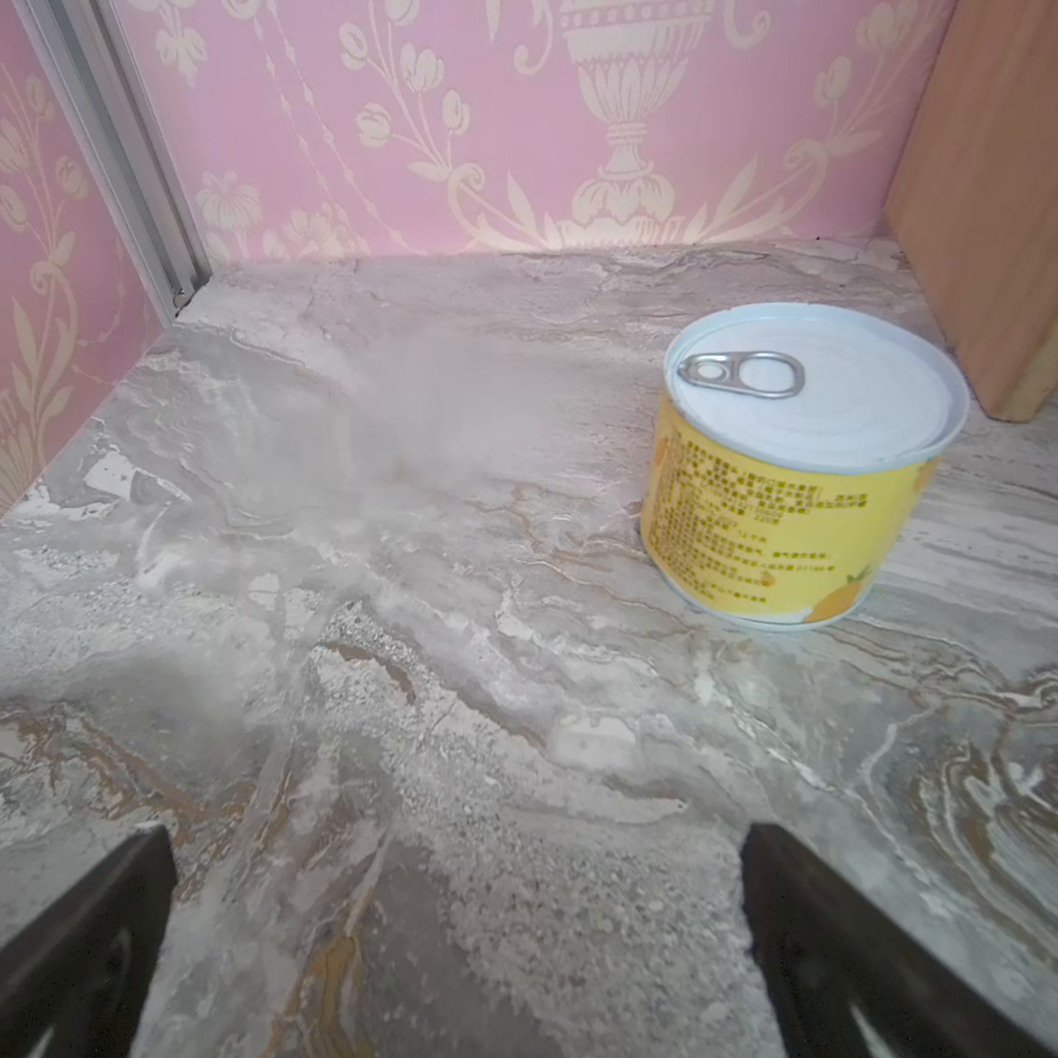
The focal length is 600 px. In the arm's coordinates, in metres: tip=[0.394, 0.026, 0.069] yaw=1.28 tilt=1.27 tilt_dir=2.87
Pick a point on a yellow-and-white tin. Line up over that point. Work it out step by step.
Yellow-and-white tin: pixel (812, 413)
Where the gripper would land: (477, 951)
Offset right in the picture ≈ 0.095 m
Offset up in the picture ≈ 0.097 m
Picture right, in the arm's axes = (cos(yaw), sin(yaw)) = (cos(1.28), sin(1.28)) = (0.287, 0.958)
Picture up, in the arm's axes = (-sin(yaw), cos(yaw)) = (-0.958, 0.287)
Move = offset right × picture right + offset up × picture up = 0.095 × (0.287, 0.958) + 0.097 × (-0.958, 0.287) = (-0.066, 0.119) m
Goal = tip + move = (0.394, 0.026) + (-0.066, 0.119) = (0.328, 0.145) m
Distance to move = √((-0.066)² + 0.119²) = 0.136 m
Lined up before the move (within 0.02 m)? 0.136 ≥ 0.02, so no
